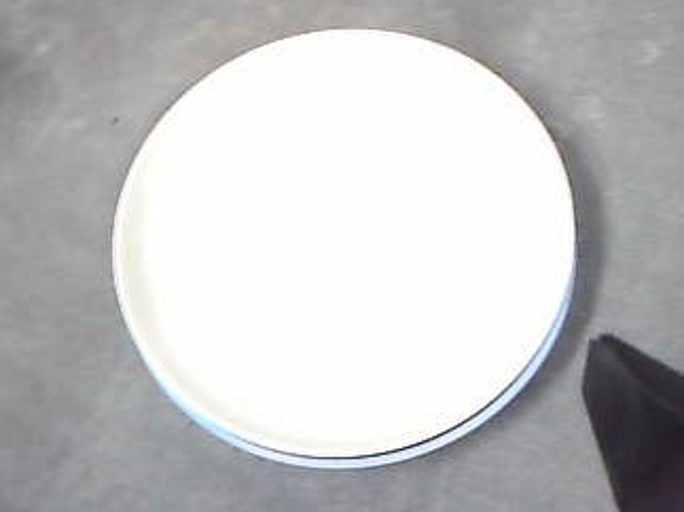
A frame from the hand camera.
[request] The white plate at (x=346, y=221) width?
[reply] approximately 8.0 inches
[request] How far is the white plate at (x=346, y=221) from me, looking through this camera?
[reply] approximately 17.8 inches
